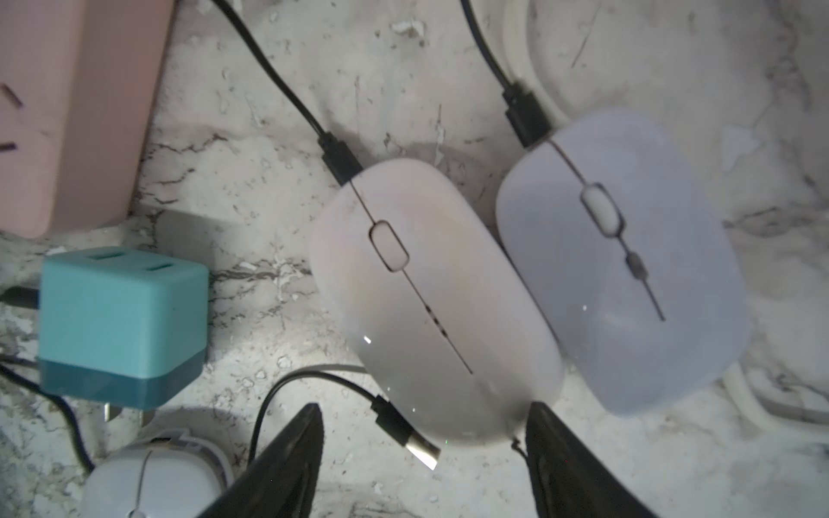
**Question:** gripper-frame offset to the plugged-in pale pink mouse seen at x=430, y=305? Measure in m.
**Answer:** In the end effector's own frame, reaching the plugged-in pale pink mouse seen at x=430, y=305 takes a move of 0.004 meters right, 0.034 meters up and 0.013 meters forward.

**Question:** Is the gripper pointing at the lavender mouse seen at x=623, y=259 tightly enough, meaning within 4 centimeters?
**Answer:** Nope

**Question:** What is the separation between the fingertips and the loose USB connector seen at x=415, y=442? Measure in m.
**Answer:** The fingertips are 0.016 meters from the loose USB connector seen at x=415, y=442.

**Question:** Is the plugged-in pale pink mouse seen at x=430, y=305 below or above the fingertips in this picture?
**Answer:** In the picture, the plugged-in pale pink mouse seen at x=430, y=305 is above the fingertips.

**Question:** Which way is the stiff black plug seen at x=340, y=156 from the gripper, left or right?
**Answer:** Should be left.

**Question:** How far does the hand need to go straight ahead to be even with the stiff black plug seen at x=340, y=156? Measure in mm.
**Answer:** Roughly 43 millimeters ahead of the tips.

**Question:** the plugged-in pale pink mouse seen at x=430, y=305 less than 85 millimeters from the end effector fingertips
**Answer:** Yep

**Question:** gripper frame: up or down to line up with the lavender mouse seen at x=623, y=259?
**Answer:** For pointing at the lavender mouse seen at x=623, y=259, the required vertical shift in the tool frame is up.

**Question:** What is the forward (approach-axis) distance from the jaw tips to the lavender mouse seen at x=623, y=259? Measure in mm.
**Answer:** 18 millimeters.

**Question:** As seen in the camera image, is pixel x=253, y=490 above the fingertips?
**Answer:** Nope.

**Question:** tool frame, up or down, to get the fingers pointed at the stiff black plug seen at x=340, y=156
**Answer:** In the gripper's own frame, pointing straight at the stiff black plug seen at x=340, y=156 requires the gripper to move up.

